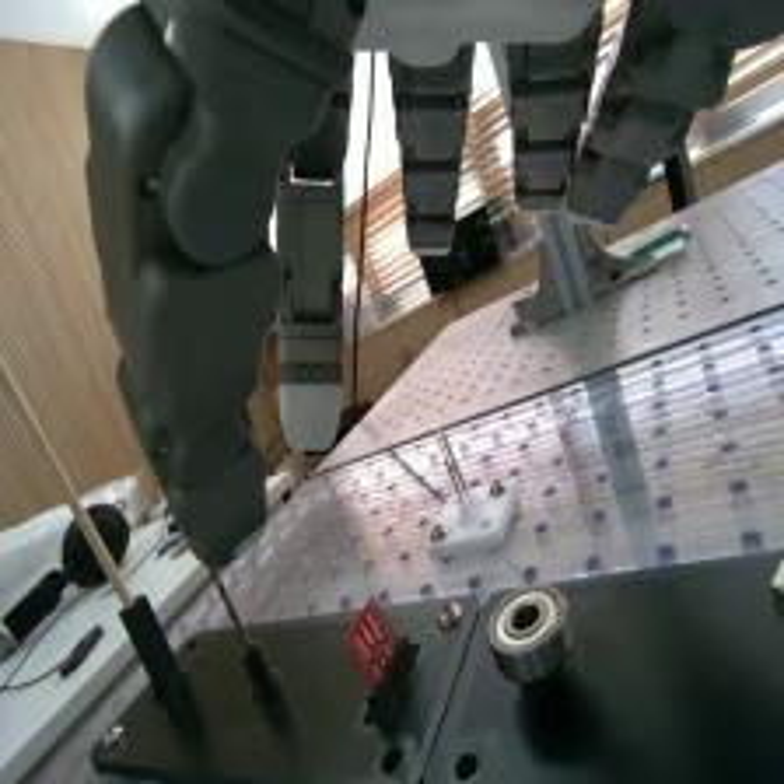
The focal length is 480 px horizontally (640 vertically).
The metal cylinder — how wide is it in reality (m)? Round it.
0.02
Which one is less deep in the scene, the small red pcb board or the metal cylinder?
metal cylinder
